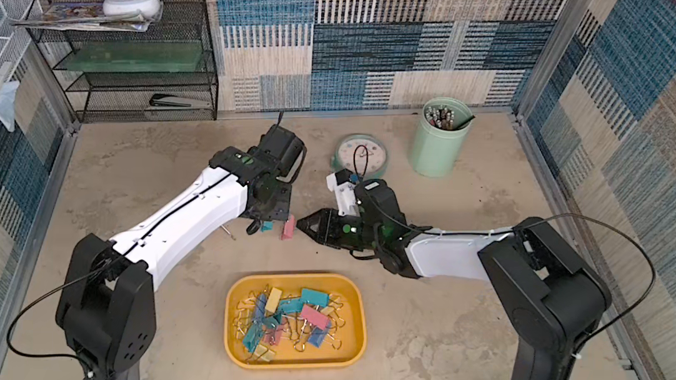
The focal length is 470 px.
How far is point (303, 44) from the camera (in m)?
1.11
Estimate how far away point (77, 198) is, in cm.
107.9
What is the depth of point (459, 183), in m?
1.10
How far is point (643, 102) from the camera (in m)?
0.86
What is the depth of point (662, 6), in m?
0.81
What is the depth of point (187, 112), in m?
1.09
